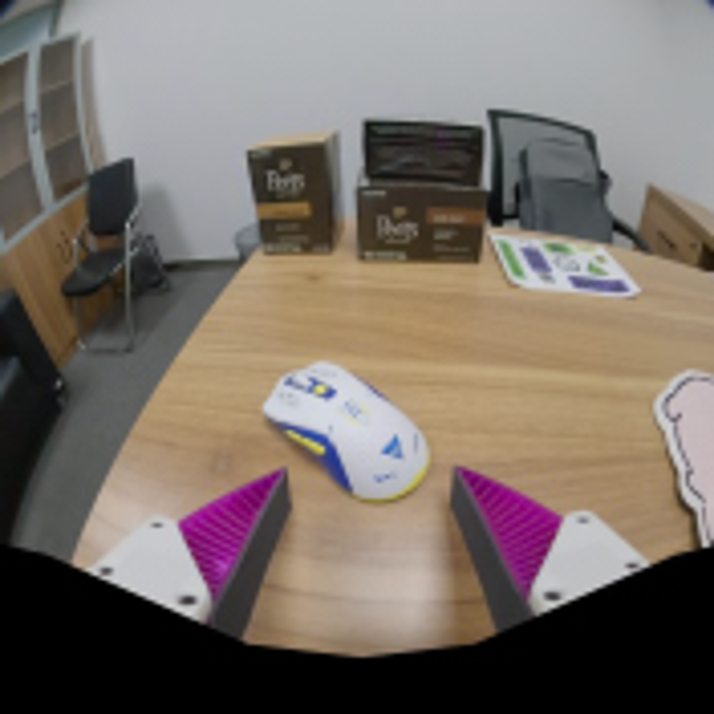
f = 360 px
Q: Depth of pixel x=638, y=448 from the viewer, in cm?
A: 20.7 cm.
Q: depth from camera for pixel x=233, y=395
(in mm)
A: 284 mm.
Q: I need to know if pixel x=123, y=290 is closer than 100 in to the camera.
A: Yes.
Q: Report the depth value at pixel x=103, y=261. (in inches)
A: 59.0 in.
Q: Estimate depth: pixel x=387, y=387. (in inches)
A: 11.0 in.
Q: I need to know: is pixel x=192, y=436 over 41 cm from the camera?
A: No.
